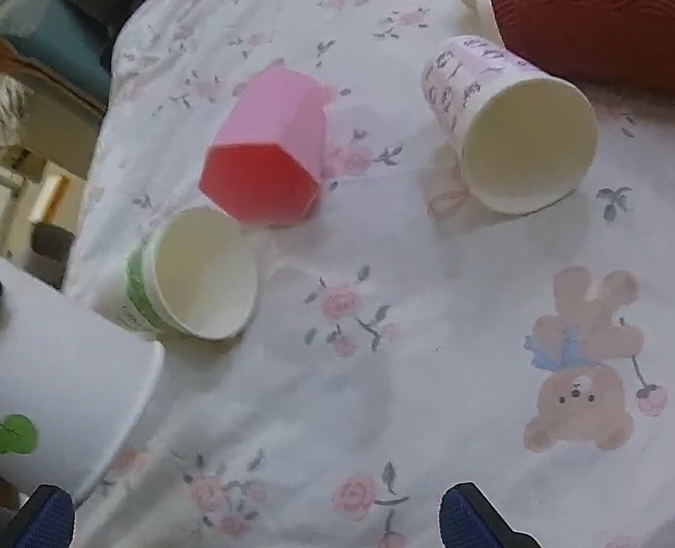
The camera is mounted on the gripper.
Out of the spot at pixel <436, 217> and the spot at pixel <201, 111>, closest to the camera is the spot at pixel <436, 217>.
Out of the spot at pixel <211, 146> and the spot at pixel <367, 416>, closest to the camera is the spot at pixel <367, 416>.
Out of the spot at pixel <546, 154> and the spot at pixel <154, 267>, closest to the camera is the spot at pixel <546, 154>.
